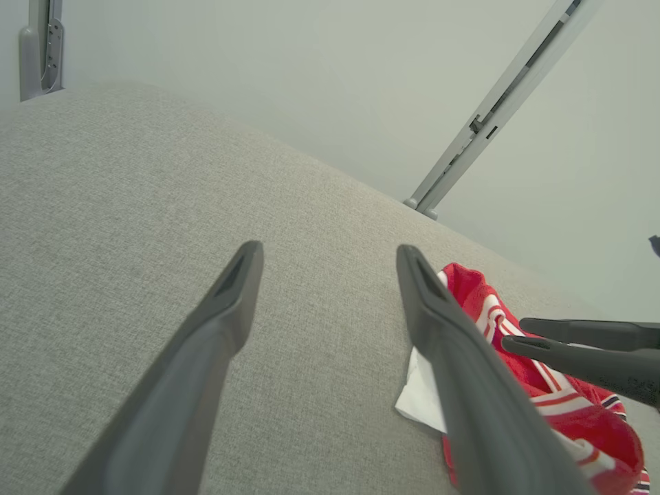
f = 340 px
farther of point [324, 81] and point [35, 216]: point [324, 81]
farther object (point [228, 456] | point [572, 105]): point [572, 105]
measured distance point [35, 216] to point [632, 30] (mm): 1033
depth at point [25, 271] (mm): 199
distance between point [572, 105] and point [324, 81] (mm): 575
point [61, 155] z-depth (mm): 275
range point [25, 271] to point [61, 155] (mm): 130
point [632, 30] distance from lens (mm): 653
